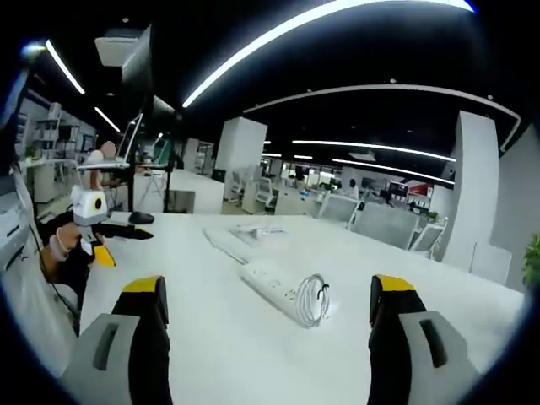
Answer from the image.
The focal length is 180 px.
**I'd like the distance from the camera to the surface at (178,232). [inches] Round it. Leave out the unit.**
20

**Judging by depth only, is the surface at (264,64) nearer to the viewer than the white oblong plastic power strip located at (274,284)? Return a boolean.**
False

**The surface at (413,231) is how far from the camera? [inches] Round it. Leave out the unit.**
31

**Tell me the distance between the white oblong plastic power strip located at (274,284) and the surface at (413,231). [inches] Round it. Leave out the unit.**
38

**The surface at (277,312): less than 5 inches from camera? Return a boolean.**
False

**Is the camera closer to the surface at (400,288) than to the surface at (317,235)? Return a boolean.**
True

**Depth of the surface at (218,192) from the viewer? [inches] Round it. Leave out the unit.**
89

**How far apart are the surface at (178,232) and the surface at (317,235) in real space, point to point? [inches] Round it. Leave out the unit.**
23

